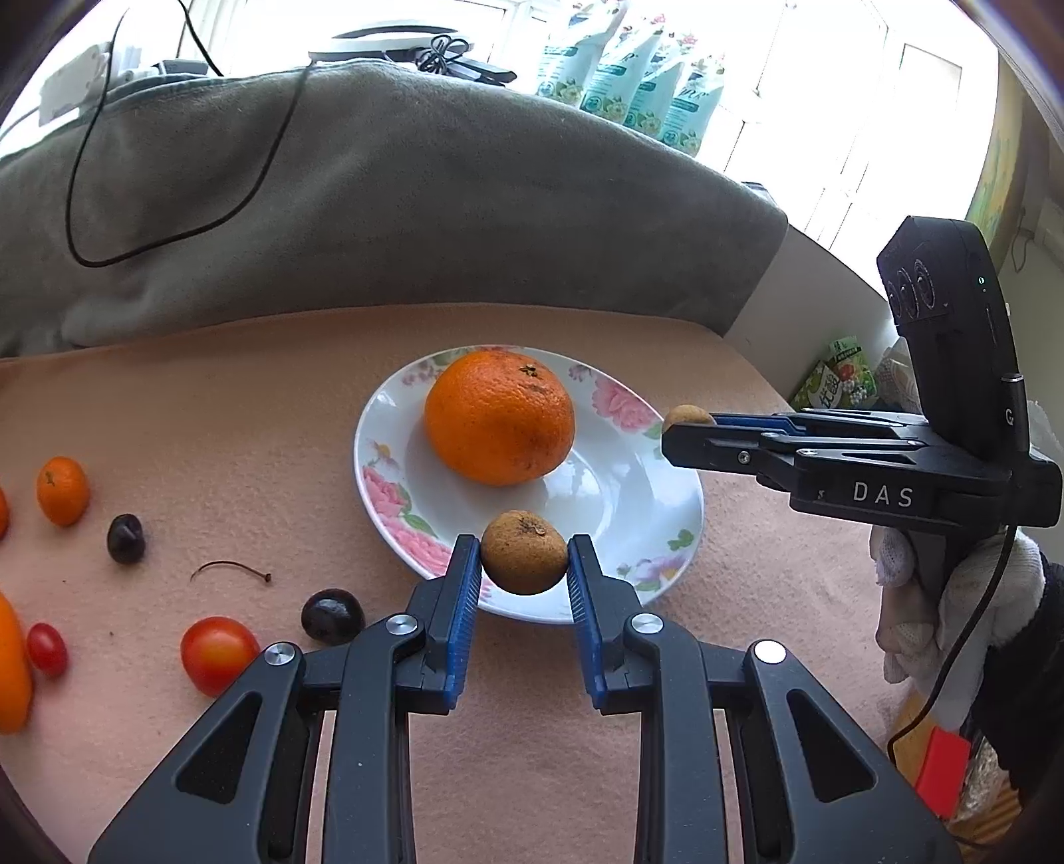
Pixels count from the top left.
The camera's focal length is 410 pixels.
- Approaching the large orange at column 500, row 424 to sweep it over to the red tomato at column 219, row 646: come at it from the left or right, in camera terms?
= right
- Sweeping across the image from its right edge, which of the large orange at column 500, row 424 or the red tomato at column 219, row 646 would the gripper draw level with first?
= the large orange
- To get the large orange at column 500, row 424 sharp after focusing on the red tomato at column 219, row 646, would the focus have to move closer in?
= no
